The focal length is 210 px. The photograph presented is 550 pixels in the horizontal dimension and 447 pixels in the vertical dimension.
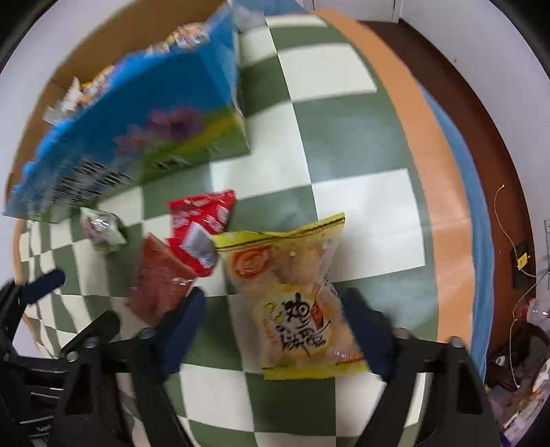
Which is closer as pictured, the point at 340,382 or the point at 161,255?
the point at 340,382

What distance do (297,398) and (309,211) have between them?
0.542 ft

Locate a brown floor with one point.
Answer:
(484,123)

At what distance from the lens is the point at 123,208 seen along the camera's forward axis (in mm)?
186

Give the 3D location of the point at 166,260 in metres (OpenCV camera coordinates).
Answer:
(-0.096, 0.025, 0.172)

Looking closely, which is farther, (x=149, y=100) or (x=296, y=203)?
(x=296, y=203)

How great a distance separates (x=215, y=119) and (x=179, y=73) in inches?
1.81

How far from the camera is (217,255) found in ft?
0.545

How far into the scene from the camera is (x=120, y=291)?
7.28 inches

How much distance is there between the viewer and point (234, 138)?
5.61 inches

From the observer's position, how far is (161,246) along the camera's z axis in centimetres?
17.4

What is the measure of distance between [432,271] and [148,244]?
0.251m

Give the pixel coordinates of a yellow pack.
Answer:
[292,303]

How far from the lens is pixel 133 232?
0.601ft

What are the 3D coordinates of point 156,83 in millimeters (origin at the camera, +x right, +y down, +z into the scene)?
(-56, -72, 71)

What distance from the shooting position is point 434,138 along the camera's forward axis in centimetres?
12.9

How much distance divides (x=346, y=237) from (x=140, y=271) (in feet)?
0.629

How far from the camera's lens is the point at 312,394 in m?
0.146

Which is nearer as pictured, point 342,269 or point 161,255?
point 342,269
